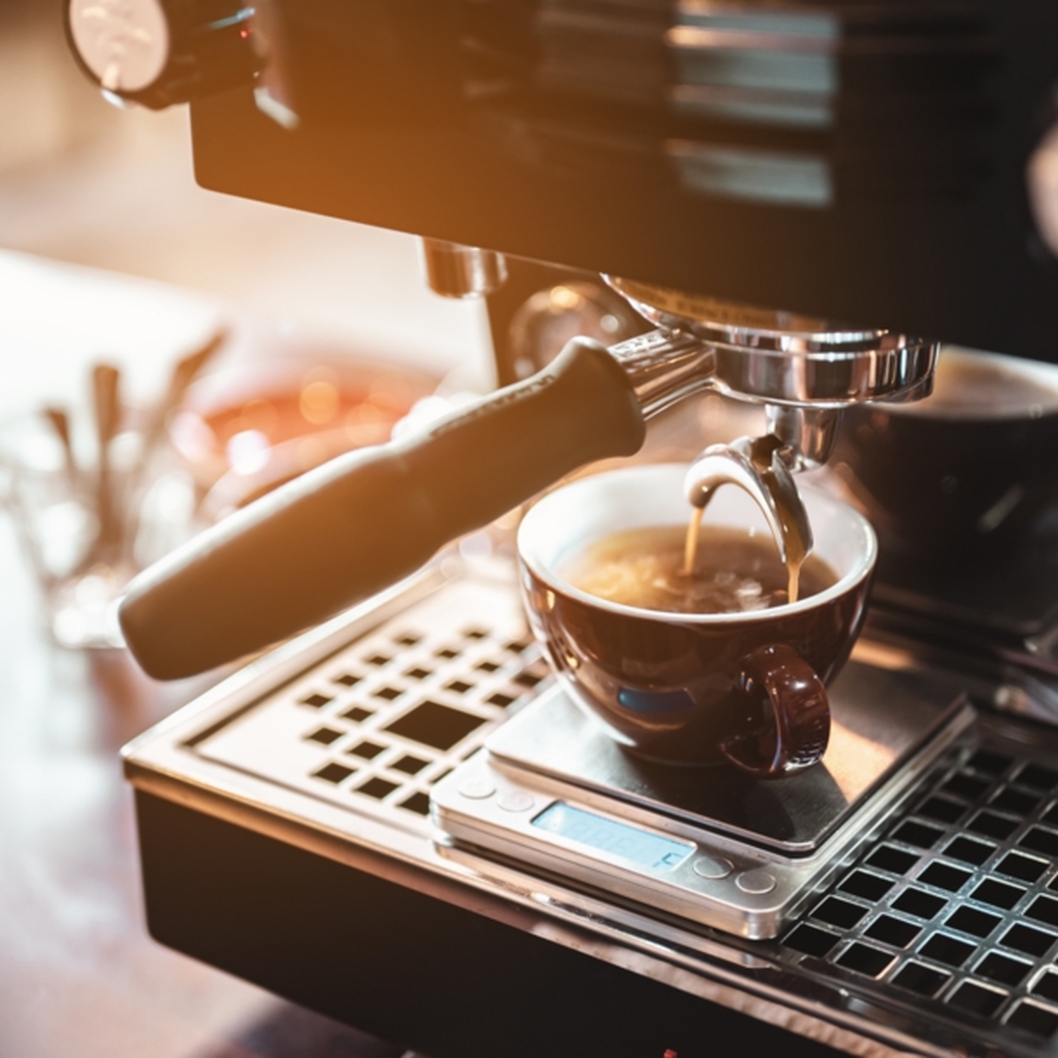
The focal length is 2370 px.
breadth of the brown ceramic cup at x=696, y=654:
0.082 m
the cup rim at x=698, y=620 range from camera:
0.562 m
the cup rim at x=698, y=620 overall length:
0.087 m
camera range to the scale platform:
0.582 m
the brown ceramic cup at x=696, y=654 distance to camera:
0.565 m
